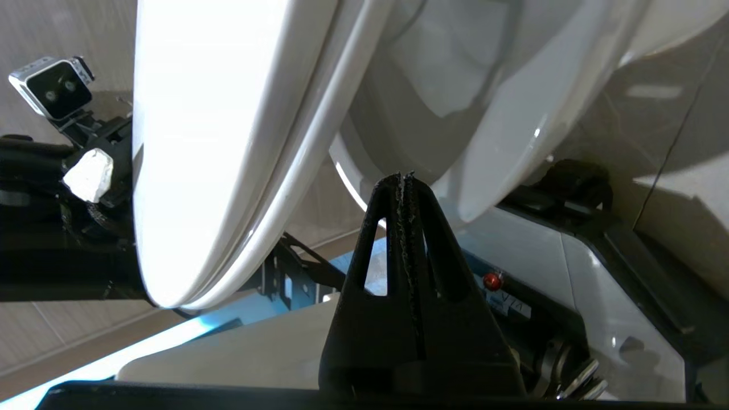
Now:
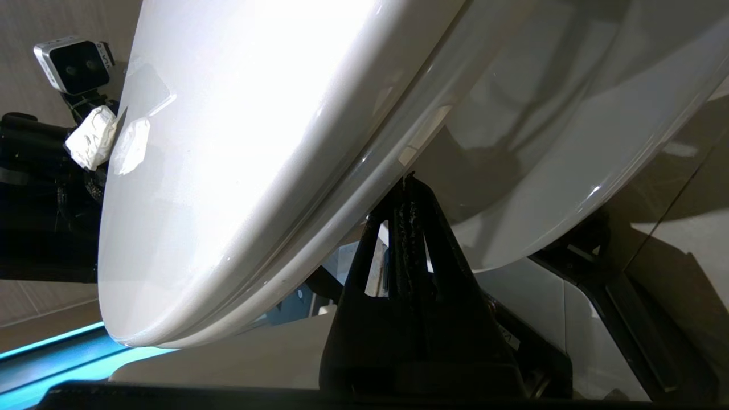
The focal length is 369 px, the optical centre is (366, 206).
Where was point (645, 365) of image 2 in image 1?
[657, 308]
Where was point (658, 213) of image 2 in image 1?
[657, 164]
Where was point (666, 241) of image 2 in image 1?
[668, 189]
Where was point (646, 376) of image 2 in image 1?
[660, 319]
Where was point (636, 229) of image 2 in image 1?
[638, 183]
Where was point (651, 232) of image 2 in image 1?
[654, 184]
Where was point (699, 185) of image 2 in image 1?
[692, 126]
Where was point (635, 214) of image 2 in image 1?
[635, 169]
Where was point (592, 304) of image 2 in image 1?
[592, 252]
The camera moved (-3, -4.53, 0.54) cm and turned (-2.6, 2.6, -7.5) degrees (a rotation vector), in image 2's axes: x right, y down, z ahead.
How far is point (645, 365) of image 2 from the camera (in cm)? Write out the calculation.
In image 1: (657, 308)
Lens distortion: small
Without the rotation = (657, 308) rotated by (2.6, -2.6, 7.5) degrees = (613, 321)
Shift in y = 321 - 365 = -44 px
Pixels from centre = 321 - 206 = 115 px
Depth = (focal length · move down - pixels from centre · move ahead) / shift = (369 · (-4.53) - 115 · 0.54) / (-44) = (-1671.57 - 62.1) / (-44) = -1733.67 / (-44) = 39.4 cm
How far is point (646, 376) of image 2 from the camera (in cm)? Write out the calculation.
In image 1: (660, 319)
Lens distortion: small
Without the rotation = (660, 319) rotated by (2.6, -2.6, 7.5) degrees = (614, 332)
Shift in y = 332 - 376 = -44 px
Pixels from centre = 332 - 206 = 126 px
Depth = (focal length · move down - pixels from centre · move ahead) / shift = (369 · (-4.53) - 126 · 0.54) / (-44) = (-1671.57 - 68.04) / (-44) = -1739.61 / (-44) = 39.5 cm
